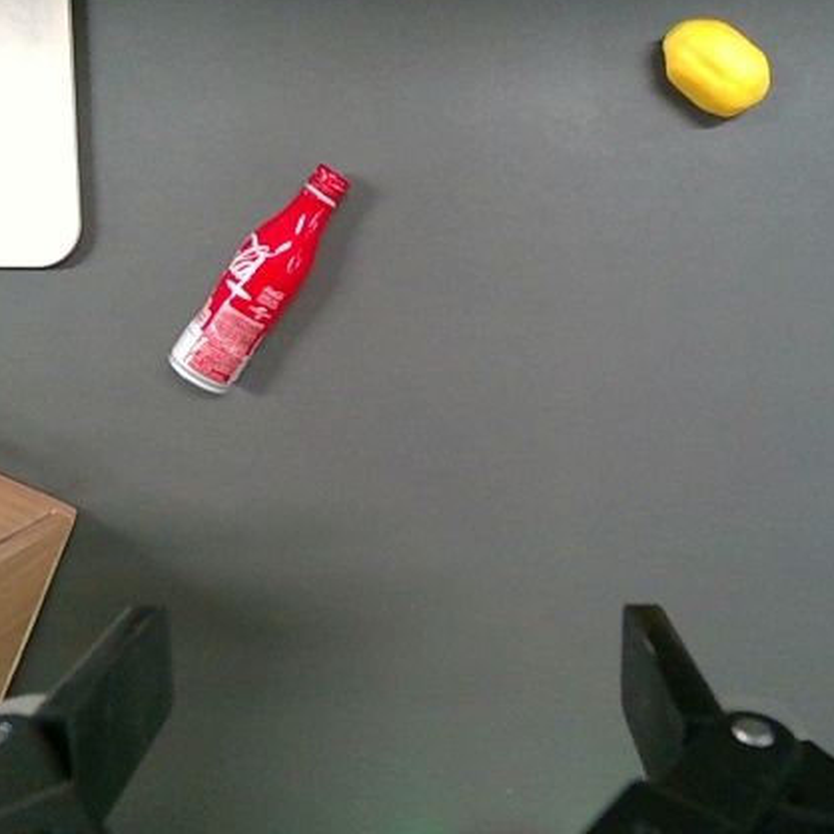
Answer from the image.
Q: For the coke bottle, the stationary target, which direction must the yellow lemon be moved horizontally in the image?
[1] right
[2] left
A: 2
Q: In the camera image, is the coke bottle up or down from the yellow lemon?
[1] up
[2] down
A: 2
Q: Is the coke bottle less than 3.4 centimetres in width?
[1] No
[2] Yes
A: 1
